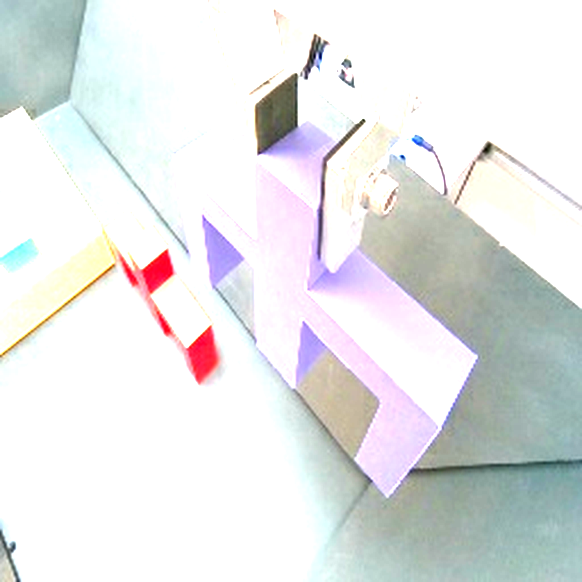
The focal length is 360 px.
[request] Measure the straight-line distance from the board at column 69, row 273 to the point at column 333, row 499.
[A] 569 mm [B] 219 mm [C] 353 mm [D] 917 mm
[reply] [C]
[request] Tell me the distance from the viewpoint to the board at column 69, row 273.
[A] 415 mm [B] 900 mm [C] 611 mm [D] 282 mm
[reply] [A]
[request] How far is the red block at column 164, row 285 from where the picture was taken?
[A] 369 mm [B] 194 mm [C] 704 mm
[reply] [A]
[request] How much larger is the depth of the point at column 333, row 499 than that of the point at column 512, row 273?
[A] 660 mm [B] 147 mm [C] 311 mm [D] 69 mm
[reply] [D]
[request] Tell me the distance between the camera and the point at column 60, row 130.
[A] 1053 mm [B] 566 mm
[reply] [B]
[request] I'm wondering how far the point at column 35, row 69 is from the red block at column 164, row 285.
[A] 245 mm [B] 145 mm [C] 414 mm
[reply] [C]
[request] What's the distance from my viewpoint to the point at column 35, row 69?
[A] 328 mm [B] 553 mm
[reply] [B]
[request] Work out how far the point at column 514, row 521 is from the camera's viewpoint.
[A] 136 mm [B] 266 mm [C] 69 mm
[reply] [B]
